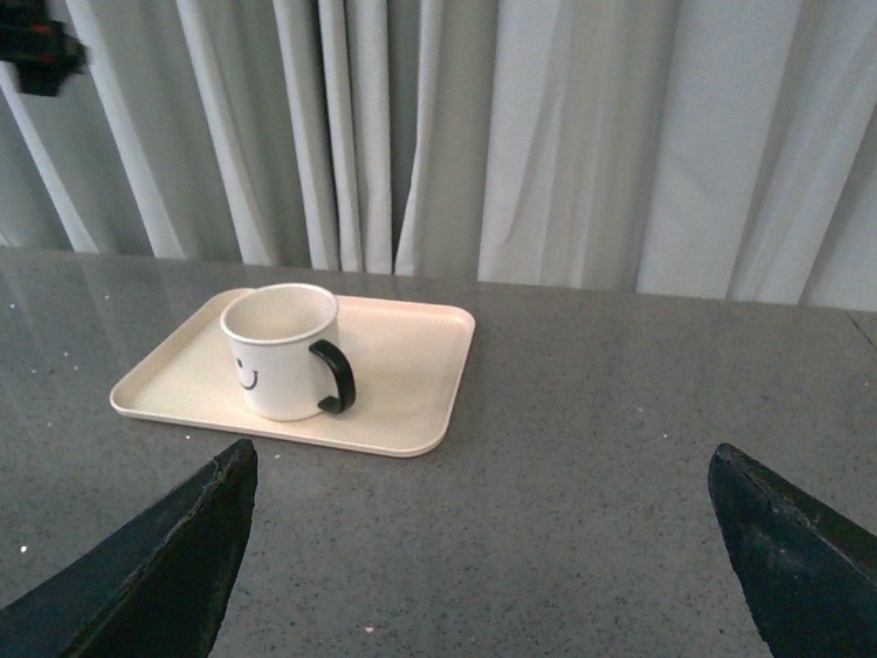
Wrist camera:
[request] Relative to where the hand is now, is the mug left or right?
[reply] left
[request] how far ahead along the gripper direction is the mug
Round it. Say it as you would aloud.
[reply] twenty-eight centimetres
